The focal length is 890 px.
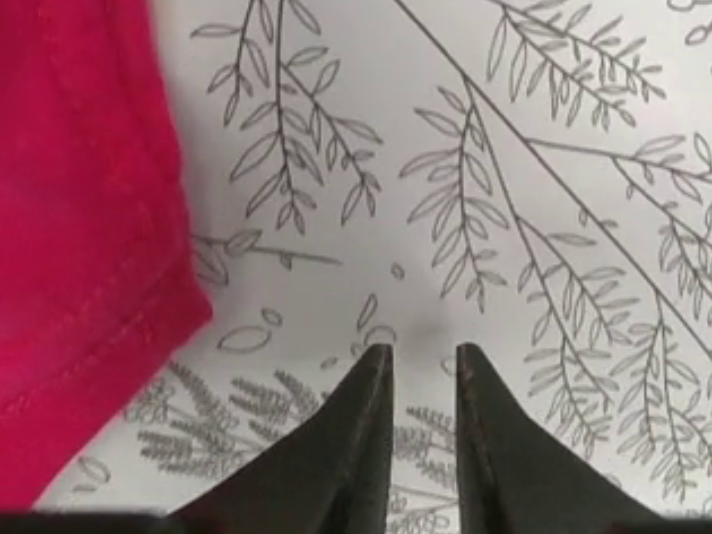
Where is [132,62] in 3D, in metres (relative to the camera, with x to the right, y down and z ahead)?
(-0.031, -0.029, 0.128)

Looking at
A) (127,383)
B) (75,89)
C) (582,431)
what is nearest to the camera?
(75,89)

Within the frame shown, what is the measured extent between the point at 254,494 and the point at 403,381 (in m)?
0.080

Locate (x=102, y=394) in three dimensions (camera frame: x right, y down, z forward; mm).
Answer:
(-41, 21, 149)

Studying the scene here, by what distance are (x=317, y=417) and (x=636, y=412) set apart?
9.1 cm

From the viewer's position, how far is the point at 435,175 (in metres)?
0.146

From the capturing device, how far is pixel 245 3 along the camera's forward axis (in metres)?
0.129

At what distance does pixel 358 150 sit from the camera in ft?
0.466

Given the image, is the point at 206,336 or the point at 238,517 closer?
the point at 238,517

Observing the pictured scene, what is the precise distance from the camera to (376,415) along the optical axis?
11.4cm

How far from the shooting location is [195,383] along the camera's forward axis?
15.7 cm

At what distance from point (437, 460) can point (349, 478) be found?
0.088m

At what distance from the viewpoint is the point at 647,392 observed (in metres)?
0.174

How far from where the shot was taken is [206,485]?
16.7 cm

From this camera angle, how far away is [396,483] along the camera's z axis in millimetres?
174

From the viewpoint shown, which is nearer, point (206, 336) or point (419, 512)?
point (206, 336)

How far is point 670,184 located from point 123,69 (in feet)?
0.305

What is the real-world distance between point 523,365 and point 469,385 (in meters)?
0.049

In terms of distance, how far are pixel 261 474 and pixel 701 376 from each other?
115 mm

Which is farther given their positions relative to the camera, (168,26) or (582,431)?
(582,431)

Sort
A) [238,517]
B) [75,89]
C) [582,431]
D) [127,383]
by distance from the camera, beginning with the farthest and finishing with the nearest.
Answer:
1. [582,431]
2. [127,383]
3. [75,89]
4. [238,517]

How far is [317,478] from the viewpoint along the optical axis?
8.9cm

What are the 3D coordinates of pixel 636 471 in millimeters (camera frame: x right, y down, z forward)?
(59, 43, 183)
